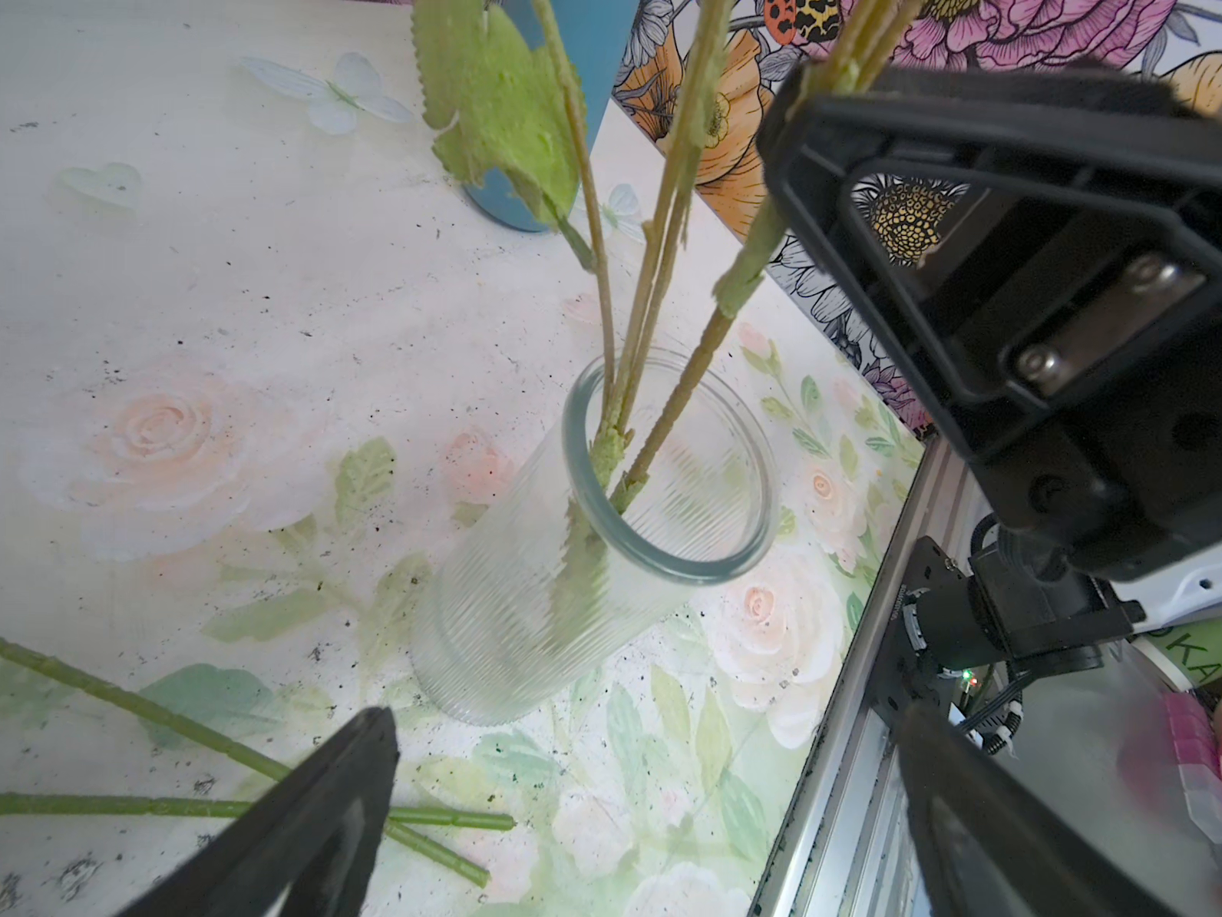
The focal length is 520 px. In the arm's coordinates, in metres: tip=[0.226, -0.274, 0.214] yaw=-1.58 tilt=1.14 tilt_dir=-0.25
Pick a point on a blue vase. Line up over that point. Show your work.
Blue vase: pixel (588, 49)
Going straight down, the gripper lands at: (443, 803)
Error right in the picture ~ -0.017 m (measured parallel to the ground, though from here the point appears right of the landing spot)
Error up in the picture ~ 0.392 m
Picture right, in the arm's axes = (cos(yaw), sin(yaw)) = (cos(-1.58), sin(-1.58)) = (-0.009, -1.000)
Picture up, in the arm's axes = (-sin(yaw), cos(yaw)) = (1.000, -0.009)
Move = error right * picture right + error up * picture up = -0.017 * (-0.009, -1.000) + 0.392 * (1.000, -0.009) = (0.392, 0.013) m
Goal = tip + move = (0.226, -0.274) + (0.392, 0.013) = (0.618, -0.261) m
Length of the move = sqrt(0.392**2 + 0.013**2) = 0.392 m
Lined up already (within 0.02 m)? 0.392 >= 0.02, so no
